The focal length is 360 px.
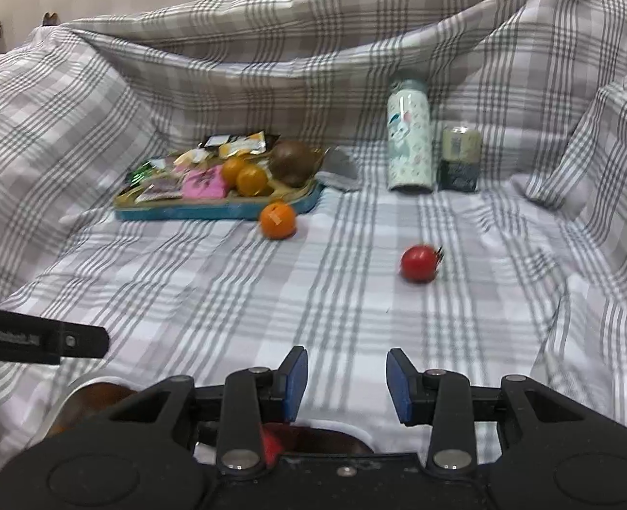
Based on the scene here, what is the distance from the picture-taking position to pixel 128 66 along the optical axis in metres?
0.551

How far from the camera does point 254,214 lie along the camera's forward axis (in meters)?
0.440

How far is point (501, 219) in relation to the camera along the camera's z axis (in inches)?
15.50

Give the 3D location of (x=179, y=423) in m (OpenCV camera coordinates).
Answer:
(-0.030, 0.037, 0.070)

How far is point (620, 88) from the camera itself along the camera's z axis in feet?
0.953

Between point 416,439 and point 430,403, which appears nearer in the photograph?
point 430,403

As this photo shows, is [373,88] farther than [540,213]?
Yes

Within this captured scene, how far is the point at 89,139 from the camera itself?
494 millimetres

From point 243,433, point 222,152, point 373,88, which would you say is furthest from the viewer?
point 222,152

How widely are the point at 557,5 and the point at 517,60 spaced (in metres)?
0.114

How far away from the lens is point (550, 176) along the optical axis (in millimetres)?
418

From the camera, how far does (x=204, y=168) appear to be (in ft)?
1.635

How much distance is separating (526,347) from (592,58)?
0.444 m

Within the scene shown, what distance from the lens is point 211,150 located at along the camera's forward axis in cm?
59.0

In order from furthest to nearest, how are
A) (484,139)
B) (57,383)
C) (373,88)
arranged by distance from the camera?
(373,88) > (484,139) > (57,383)

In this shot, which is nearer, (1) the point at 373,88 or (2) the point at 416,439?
(2) the point at 416,439

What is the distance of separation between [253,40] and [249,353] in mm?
514

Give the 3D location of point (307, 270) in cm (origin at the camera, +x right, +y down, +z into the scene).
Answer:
(-0.6, 1.5, 35.5)

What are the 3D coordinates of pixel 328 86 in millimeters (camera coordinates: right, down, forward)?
(19, -262, 521)

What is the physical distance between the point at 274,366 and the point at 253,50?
20.61 inches

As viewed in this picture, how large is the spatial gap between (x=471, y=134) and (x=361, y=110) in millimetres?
189

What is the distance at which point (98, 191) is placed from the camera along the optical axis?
0.496 metres

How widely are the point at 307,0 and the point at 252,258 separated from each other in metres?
0.386
